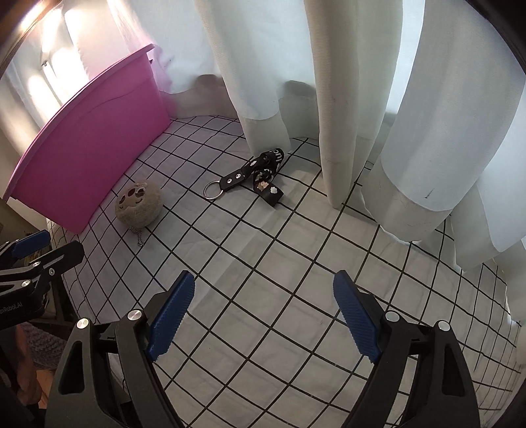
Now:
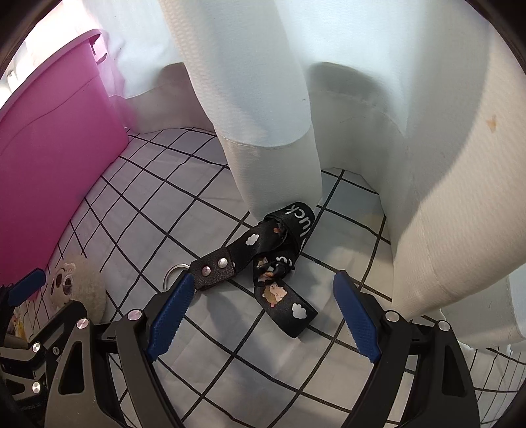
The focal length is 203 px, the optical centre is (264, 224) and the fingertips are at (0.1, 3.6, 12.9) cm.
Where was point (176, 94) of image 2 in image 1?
[207, 94]
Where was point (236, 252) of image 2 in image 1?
[245, 170]
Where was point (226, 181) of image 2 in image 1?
[241, 143]
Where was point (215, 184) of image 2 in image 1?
[234, 145]
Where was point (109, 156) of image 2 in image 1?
[157, 132]
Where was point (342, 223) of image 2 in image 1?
[301, 160]
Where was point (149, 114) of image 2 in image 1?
[187, 105]
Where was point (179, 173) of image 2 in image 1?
[212, 140]
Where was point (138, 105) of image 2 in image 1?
[180, 99]
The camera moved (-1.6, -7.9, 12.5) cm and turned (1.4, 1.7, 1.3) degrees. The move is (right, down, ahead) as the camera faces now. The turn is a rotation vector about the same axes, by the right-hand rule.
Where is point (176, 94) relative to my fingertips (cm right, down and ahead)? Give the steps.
Match in image 1: (207, 94)
Lens distortion: too large to triangulate
Depth: about 18.7 cm
Right of the camera: about -10.5 cm
Down from the camera: about -15.3 cm
Offset = (right, down, depth) - fingertips = (-10.5, -15.3, 18.7) - (0.1, 3.6, 12.9) = (-10.6, -18.9, 5.8) cm
Would the fingertips close on that exact spot? no
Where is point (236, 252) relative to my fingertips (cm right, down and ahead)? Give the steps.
Match in image 1: (245, 170)
Lens distortion: small
Without the rotation = (245, 170) rotated by (-1.4, -1.7, -1.3) degrees = (238, 176)
Shift in y = 176 - 252 = -76 px
Pixels from centre = 176 - 224 = -48 px
Depth = (focal length * move down - pixels from centre * move ahead) / shift = (203 * (-7.9) - (-48) * 12.5) / (-76) = (-1603.7 - (-600)) / (-76) = -1003.7 / (-76) = 13.2 cm
Right of the camera = (x - centre x) * depth / focal length = (236 - 264) * 13.2 / 203 = -1.8 cm
Down from the camera = (y - centre y) * depth / focal length = (252 - 224) * 13.2 / 203 = 1.8 cm
Offset = (right, down, depth) - fingertips = (-1.8, 1.8, 13.2) - (0.1, 3.6, 12.9) = (-1.9, -1.8, 0.3) cm
Would the fingertips close on that exact spot? maybe
